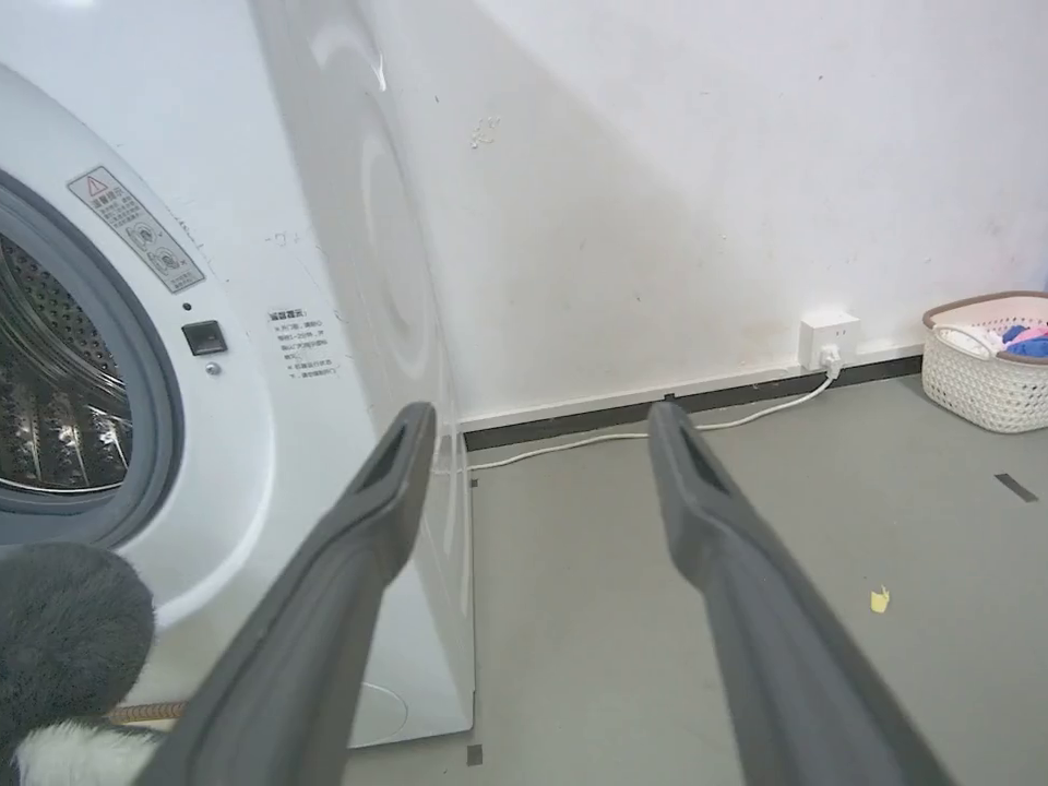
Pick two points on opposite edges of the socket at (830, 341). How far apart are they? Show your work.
Physical span ≈ 10.4 cm
Opposite edges: (800, 341), (858, 341)
Span in the image = 858 - 800 = 58 px
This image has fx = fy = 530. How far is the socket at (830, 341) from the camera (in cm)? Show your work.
Depth = focal length * physical span / span in the image = 530 * 10.4 / 58 = 95.0 cm
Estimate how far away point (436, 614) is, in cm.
45.9
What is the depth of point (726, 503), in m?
0.083
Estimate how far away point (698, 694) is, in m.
0.568
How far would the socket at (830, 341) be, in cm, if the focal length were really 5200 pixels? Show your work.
Depth = focal length * physical span / span in the image = 5200 * 10.4 / 58 = 932.4 cm
